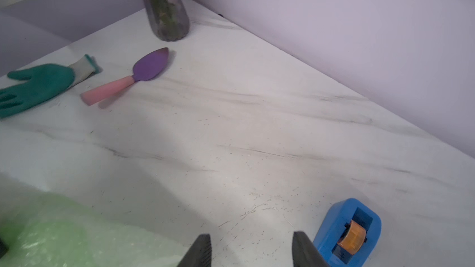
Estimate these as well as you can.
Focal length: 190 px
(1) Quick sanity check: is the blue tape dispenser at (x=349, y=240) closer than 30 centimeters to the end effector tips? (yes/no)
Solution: yes
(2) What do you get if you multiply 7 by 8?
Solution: Seven times eight is 56.
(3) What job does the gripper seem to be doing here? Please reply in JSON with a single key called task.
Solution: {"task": "possibly reaching for the blue object with an orange-brown roll"}
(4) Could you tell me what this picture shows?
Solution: A gripper hovers over a white marble-patterned surface holding a blue object with an orange-brown roll, a green glove, a pink and purple hand tool, a dark container and some pale green translucent material.
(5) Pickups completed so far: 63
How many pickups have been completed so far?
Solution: 63 pickups
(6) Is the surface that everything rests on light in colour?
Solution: Yes, the surface is white with grey veins.
